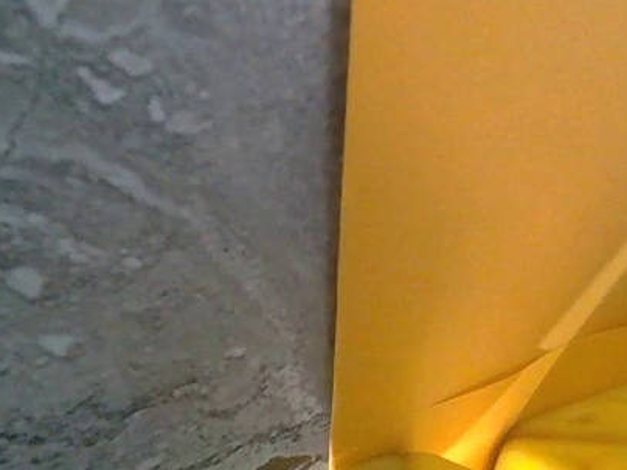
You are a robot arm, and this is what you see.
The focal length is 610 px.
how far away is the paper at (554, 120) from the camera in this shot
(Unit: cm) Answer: about 7.4 cm
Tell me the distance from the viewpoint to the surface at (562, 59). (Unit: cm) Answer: about 7.0 cm
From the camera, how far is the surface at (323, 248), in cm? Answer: about 6.6 cm
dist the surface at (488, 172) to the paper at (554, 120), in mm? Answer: about 12 mm
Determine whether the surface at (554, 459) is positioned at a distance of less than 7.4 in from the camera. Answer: yes
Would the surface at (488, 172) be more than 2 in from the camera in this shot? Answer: yes
